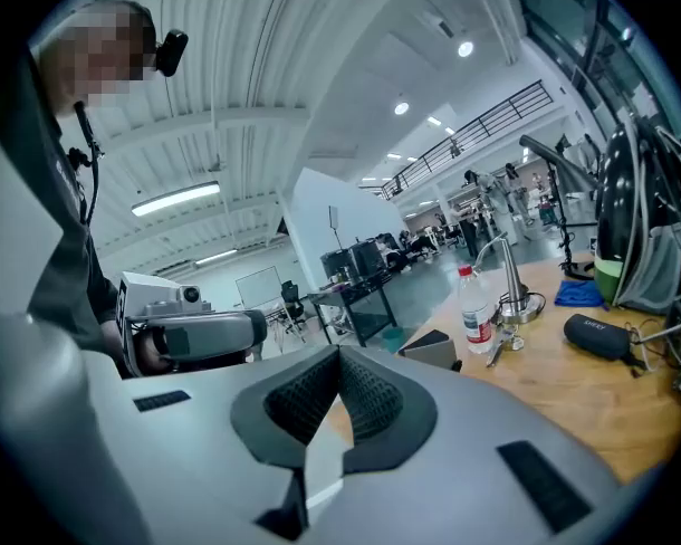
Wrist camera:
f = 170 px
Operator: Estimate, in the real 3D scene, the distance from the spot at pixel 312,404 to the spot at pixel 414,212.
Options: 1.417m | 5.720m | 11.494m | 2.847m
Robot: 5.720m
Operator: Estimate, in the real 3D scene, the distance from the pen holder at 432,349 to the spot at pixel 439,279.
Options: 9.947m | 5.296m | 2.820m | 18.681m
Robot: 2.820m
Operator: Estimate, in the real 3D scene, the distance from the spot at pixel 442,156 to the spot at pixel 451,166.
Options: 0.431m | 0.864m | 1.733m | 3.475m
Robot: 0.431m
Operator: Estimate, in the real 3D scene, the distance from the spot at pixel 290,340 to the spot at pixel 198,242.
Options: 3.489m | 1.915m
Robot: 3.489m
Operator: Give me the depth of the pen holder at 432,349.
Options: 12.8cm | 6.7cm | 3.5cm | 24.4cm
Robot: 24.4cm
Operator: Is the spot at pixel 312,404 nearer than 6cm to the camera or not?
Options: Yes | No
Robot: No
